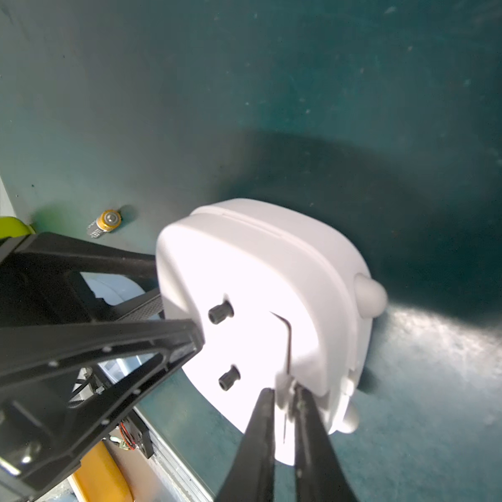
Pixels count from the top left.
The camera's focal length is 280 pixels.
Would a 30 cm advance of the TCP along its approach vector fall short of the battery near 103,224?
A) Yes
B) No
B
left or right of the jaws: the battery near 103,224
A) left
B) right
A
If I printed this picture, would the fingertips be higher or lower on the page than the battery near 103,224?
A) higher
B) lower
B
